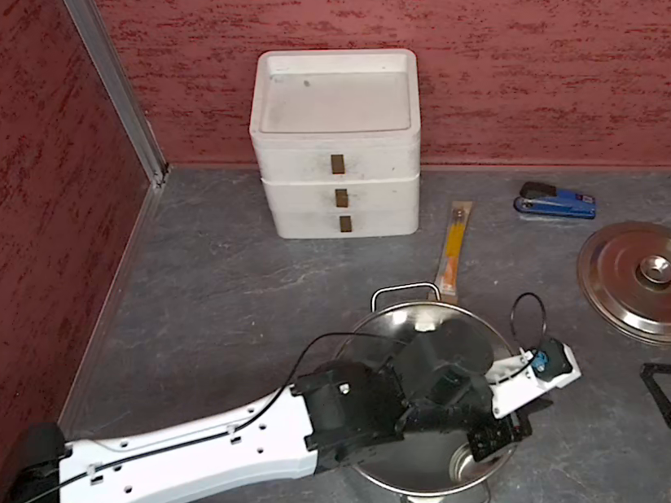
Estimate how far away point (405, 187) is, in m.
1.016
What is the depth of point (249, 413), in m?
0.473
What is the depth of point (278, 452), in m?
0.459
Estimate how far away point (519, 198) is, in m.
1.153
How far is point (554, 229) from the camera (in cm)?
114.2
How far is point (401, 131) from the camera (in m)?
0.940
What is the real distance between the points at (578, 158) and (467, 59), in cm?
36.2
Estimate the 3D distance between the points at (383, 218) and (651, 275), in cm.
48.8
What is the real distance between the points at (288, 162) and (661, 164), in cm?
80.1
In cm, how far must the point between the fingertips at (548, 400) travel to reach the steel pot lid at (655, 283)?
48.2
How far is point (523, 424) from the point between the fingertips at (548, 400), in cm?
9.5
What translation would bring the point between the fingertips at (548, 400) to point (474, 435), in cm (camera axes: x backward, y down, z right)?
5.2, 1.9, -8.8
